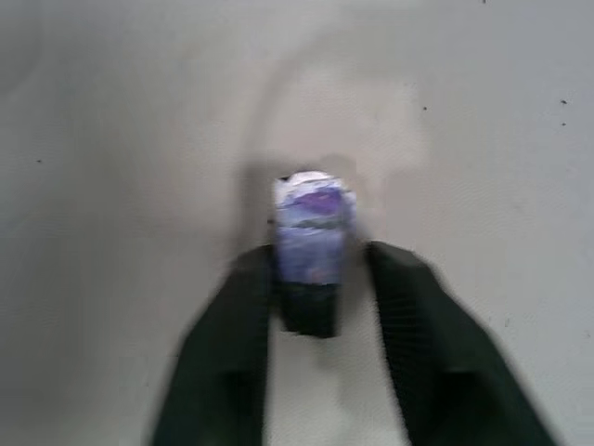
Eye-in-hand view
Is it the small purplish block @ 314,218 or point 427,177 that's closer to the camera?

The small purplish block @ 314,218, by the look of it.

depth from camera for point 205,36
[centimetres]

Approximately 12.2 cm.

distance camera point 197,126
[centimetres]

The depth is 12.2 cm.

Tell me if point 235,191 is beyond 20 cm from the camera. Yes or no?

No

